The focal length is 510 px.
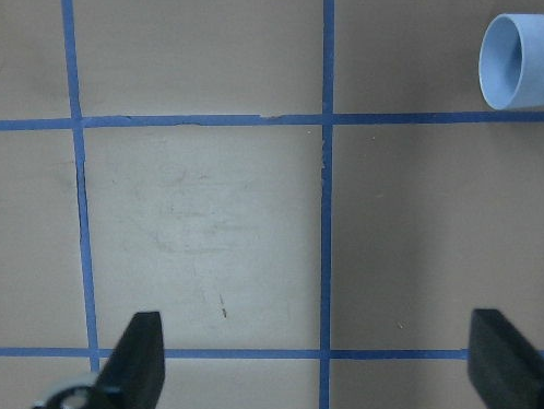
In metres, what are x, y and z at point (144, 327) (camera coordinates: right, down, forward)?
(-0.033, 0.032, 0.133)

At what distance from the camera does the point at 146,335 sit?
5.13 inches

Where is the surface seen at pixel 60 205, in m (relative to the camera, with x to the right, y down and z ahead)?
(-0.206, 0.000, 0.502)

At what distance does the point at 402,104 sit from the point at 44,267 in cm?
38.4

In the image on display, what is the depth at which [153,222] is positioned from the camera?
0.501 meters

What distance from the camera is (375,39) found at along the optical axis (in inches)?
18.06

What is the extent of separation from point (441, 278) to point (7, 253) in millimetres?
432

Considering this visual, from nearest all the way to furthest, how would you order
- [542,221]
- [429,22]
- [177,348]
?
[429,22] < [542,221] < [177,348]

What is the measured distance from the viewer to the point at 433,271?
49.9 centimetres

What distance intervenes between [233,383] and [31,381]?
8.38 inches

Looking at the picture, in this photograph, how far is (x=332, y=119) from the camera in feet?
1.556

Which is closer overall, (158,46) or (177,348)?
(158,46)

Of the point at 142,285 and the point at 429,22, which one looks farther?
the point at 142,285

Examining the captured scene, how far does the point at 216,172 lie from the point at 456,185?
8.95 inches

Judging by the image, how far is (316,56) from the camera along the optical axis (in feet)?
1.521

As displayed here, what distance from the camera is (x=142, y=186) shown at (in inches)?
19.47

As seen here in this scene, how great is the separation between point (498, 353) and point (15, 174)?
0.486 meters

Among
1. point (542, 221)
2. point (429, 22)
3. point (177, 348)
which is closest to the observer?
point (429, 22)

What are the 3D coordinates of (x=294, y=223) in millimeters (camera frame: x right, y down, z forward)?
(22, 18, 496)

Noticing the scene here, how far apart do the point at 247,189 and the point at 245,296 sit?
109 millimetres

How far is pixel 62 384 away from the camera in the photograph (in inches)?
21.26

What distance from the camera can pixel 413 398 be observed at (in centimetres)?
52.7

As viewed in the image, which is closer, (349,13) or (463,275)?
(349,13)
